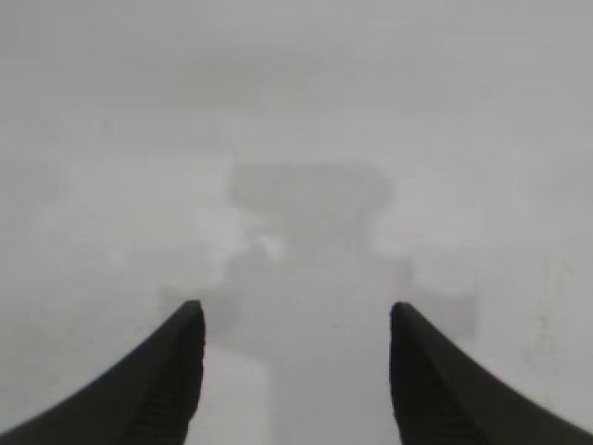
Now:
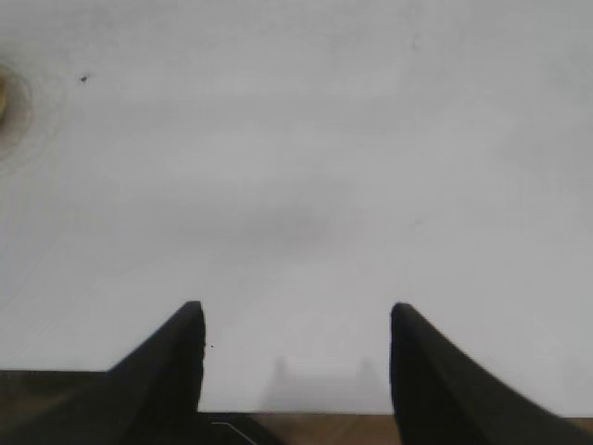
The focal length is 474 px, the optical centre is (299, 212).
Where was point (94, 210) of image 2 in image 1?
out of view
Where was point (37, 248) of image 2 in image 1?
out of view
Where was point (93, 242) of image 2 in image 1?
out of view
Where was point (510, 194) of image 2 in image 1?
out of view
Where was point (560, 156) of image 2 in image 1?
out of view
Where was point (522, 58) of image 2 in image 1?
out of view
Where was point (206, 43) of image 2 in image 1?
[188, 250]
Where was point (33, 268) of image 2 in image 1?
out of view
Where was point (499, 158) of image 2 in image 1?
out of view
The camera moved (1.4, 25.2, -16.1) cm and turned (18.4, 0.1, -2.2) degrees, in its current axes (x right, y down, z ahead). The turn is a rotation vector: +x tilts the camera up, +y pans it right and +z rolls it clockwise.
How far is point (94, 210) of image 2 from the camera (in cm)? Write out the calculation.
Match in image 1: out of view, so can't triangulate
Estimated depth ≈ 34.9 cm
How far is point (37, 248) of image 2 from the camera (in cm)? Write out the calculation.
Match in image 1: out of view, so can't triangulate
Estimated depth ≈ 33.8 cm
